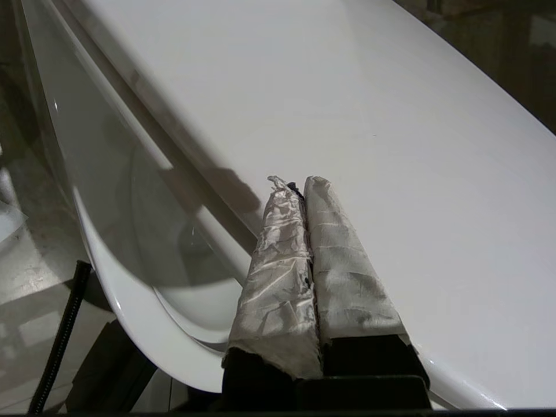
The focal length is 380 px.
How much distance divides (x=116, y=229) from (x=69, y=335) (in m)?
0.521

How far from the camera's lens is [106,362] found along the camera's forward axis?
79.2 cm

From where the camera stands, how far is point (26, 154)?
2.203ft

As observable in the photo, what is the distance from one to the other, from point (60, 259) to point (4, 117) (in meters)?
0.278

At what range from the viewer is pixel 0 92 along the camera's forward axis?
642mm

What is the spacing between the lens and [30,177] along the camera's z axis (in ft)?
2.223

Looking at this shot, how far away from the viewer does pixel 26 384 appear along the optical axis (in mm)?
705

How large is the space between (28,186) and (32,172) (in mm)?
27

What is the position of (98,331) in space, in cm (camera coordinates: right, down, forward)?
(-38.0, 26.1, 78.2)

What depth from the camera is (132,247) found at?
39.0 cm

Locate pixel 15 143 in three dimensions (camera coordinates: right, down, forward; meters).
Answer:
(-0.471, -0.117, 0.660)

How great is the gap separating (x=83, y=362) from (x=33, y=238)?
281mm

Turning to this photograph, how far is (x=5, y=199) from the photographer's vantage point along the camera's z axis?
0.657 meters

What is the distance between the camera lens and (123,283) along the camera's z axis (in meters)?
0.384

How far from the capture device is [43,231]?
27.57 inches

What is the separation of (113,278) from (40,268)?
436mm

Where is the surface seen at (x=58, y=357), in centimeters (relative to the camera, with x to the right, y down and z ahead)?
(-44.2, 30.0, 73.9)
